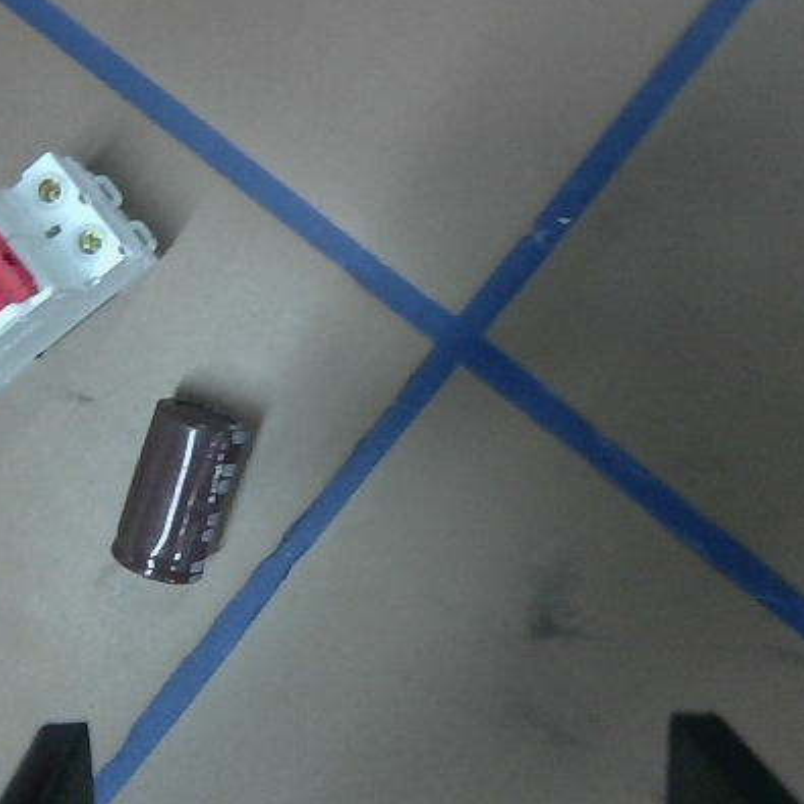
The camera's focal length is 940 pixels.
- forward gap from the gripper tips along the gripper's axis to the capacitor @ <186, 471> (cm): 12
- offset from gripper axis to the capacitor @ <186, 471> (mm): 46 left, 25 up
